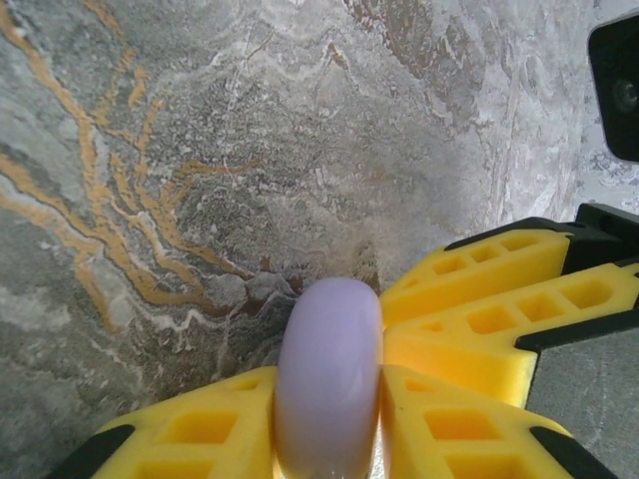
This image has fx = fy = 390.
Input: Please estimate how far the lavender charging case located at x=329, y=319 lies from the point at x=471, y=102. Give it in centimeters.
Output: Around 15.2 centimeters.
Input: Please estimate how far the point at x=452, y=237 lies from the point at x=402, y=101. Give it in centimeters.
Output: Around 7.7 centimeters.
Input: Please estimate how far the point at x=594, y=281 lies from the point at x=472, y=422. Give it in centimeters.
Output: Around 5.4 centimeters.
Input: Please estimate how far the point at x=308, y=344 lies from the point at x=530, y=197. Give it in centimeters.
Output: Around 29.0 centimeters.
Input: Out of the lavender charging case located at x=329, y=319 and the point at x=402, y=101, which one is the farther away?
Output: The point at x=402, y=101.
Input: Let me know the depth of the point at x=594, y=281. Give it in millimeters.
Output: Around 97 millimeters.
